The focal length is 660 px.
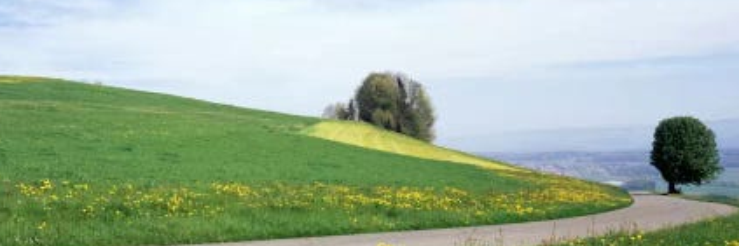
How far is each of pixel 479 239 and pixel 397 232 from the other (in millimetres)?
2127

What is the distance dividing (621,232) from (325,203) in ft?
26.6

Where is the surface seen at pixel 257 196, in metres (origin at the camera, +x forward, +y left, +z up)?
(20.34, 3.54, -2.31)

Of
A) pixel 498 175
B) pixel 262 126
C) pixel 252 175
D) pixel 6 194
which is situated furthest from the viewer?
pixel 262 126

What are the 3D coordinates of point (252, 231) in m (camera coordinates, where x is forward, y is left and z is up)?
(14.37, 2.62, -2.42)

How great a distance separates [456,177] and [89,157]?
21.7 meters

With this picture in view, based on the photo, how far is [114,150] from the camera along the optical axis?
28847mm

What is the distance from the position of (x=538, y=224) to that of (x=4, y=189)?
51.5 ft

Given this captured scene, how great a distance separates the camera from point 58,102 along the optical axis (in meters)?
51.6

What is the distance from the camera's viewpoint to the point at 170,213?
51.6 feet

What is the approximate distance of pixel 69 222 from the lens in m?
13.2

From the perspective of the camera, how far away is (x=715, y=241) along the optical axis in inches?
664

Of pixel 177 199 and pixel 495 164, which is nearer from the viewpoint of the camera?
pixel 177 199

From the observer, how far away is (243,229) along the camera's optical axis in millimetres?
14422

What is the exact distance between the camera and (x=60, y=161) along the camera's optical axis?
23505 mm

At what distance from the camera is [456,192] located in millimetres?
28106

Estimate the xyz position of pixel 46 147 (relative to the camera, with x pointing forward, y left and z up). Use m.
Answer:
(27.04, 14.01, -1.05)

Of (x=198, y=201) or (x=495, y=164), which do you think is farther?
(x=495, y=164)

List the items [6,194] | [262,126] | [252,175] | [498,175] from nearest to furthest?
[6,194] < [252,175] < [498,175] < [262,126]

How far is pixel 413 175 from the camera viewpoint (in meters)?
36.8

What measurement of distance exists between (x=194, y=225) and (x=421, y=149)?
49084 millimetres

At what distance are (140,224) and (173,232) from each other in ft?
2.99
